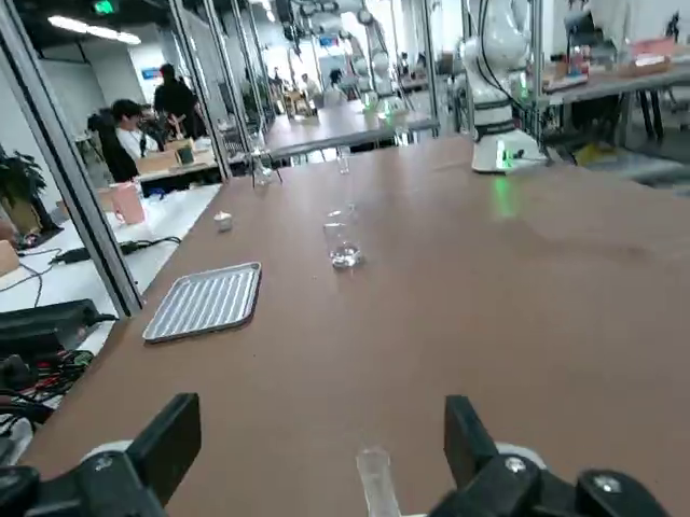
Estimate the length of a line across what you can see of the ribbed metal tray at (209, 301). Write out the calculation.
Physical size ≈ 20.3 cm
Edge pixels: (156, 311), (256, 291)
Size in pixels = √((256 − 156)² + (311 − 291)²) = 102 px
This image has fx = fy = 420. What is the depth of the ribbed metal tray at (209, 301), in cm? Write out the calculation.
Distance = focal length × physical size ÷ size in pixels = 420 × 20.3 ÷ 102 = 83.6 cm
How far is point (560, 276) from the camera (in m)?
0.692
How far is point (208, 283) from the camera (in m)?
0.908
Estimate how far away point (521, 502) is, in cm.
8.2
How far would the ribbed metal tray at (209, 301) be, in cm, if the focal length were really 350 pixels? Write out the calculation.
Distance = focal length × physical size ÷ size in pixels = 350 × 20.3 ÷ 102 = 69.7 cm
